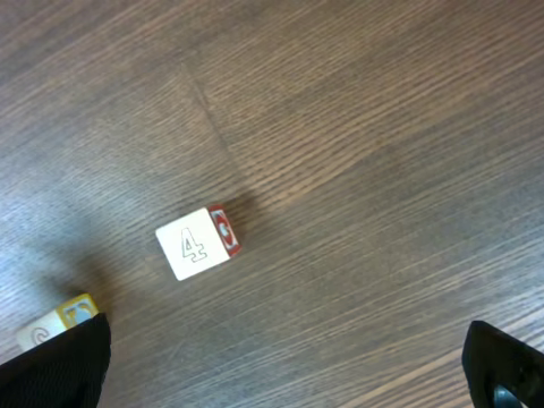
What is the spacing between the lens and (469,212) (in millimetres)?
199

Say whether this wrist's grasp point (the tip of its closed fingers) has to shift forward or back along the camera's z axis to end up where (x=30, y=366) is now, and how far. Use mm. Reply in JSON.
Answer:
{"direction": "back", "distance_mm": 26}

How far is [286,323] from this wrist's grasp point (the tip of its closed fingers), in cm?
12.6

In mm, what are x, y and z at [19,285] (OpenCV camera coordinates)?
(-159, 51, 238)

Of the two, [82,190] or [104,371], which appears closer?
[104,371]

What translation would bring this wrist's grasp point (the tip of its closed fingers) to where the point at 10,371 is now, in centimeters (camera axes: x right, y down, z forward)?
(-5.0, -0.5, -2.8)

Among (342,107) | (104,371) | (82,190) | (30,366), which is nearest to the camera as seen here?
(30,366)

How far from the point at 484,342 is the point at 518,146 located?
0.501 feet

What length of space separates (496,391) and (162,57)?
0.22m

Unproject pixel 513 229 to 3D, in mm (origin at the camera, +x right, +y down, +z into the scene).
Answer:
(134, 14, 196)

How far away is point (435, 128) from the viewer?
0.20 m

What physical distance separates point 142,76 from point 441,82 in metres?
0.17

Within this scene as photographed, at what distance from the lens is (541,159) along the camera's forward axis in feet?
0.63

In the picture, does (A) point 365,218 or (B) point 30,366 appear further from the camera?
(A) point 365,218

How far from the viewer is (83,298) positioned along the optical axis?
0.741 feet

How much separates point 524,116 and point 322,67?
0.11 metres

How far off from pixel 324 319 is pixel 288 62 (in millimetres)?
148

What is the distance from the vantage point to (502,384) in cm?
7.7

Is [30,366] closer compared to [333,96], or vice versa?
[30,366]

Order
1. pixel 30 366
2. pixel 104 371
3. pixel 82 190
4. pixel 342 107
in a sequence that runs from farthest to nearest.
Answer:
pixel 82 190 → pixel 342 107 → pixel 104 371 → pixel 30 366

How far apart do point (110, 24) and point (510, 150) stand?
0.788 ft

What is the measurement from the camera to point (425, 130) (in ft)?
0.65

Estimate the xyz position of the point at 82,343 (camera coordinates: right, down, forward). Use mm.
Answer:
(-43, 32, 85)

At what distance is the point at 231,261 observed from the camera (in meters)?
0.22

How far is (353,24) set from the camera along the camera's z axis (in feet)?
0.66

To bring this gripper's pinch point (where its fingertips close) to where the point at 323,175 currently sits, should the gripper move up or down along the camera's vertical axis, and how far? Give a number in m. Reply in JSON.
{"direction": "up", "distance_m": 0.051}

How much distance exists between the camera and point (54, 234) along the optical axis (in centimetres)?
23.2
